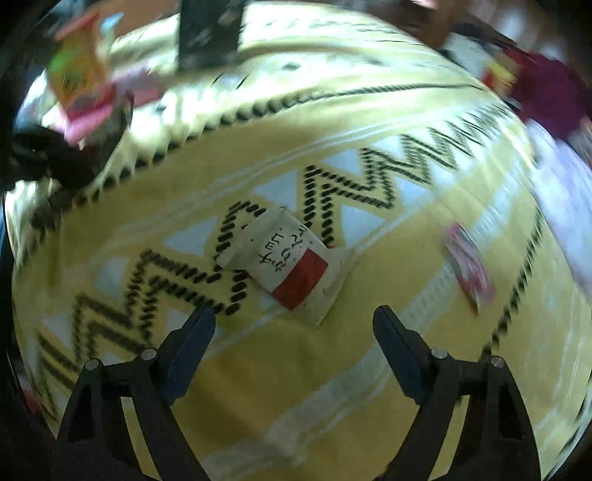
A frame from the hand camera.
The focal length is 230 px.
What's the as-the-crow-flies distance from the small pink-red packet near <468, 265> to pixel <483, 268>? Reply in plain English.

From the small pink-red packet near <468, 265> to pixel <483, 268> it is 2.5cm.

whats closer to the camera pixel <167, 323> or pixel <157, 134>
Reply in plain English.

In the comparison between pixel <167, 323> and pixel <157, 134>, the closer to the camera is pixel <167, 323>.

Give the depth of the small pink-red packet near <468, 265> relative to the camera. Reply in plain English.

Seen from the camera, the small pink-red packet near <468, 265> lies at a depth of 16.7cm.

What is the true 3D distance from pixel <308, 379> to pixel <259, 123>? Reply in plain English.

The 3D distance between pixel <308, 379> and pixel <259, 123> comes to 22.5cm.

